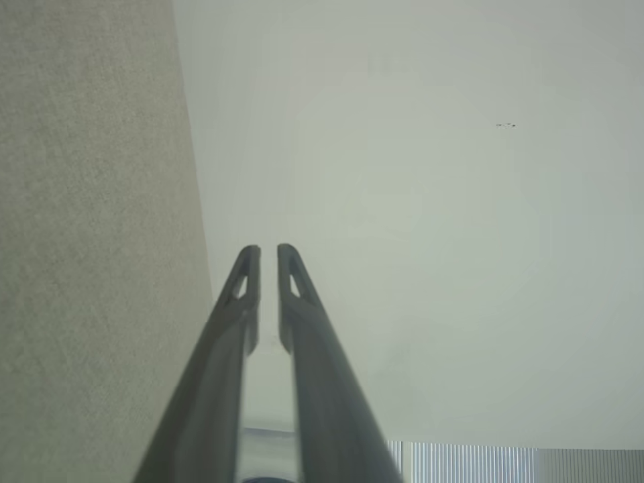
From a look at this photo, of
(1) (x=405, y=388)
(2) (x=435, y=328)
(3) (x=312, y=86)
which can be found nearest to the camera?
(3) (x=312, y=86)

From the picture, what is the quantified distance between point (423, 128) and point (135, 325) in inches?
21.90

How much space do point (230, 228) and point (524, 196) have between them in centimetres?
59.8

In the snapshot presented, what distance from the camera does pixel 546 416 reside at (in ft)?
3.199

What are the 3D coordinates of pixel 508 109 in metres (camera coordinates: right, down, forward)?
(0.316, -0.226, 0.588)

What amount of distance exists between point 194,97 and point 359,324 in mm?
657

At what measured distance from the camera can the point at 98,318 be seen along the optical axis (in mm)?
176

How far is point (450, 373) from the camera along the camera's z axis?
0.990 meters

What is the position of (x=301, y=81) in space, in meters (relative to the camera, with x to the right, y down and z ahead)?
(-0.035, -0.268, 0.541)

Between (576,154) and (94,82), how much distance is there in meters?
0.765

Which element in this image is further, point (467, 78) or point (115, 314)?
point (467, 78)

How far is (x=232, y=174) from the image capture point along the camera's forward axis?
629 millimetres

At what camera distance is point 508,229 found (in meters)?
0.728

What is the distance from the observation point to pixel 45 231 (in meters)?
0.134

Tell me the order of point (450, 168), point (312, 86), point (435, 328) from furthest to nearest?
point (435, 328) → point (450, 168) → point (312, 86)

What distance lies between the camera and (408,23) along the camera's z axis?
50.4cm

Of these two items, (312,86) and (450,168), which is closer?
(312,86)

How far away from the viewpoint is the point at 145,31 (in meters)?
0.205

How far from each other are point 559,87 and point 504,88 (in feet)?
0.296

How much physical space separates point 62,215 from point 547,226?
32.58 inches

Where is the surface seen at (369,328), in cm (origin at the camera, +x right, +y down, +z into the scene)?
(12.0, 22.8, 88.6)

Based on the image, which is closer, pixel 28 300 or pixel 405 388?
pixel 28 300

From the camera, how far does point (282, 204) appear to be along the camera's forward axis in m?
0.671
